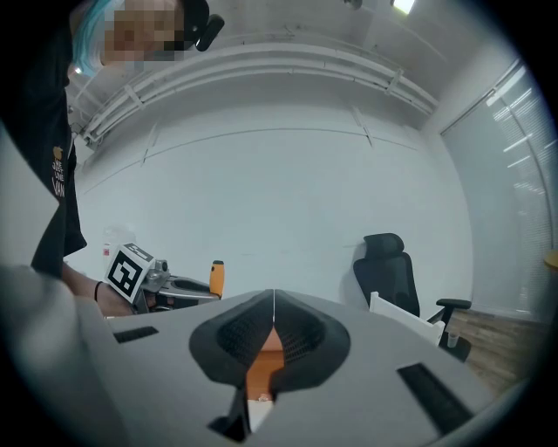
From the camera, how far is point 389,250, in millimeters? 782 mm
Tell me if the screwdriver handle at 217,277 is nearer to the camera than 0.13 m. Nope
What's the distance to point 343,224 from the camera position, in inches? 36.7 in
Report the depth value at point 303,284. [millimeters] 850 mm
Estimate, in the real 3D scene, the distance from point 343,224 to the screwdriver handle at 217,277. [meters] 0.937 m
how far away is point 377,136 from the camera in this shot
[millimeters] 1131 mm
